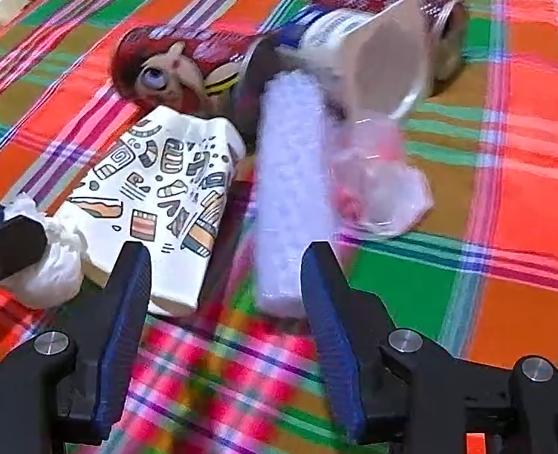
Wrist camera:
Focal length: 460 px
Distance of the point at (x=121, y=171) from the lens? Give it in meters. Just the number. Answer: 0.180
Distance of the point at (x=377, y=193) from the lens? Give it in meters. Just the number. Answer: 0.185
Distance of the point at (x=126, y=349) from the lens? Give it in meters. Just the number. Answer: 0.089
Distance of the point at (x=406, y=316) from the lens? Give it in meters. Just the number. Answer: 0.169
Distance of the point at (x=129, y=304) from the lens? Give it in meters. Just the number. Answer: 0.096
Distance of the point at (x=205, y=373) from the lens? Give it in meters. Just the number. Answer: 0.167
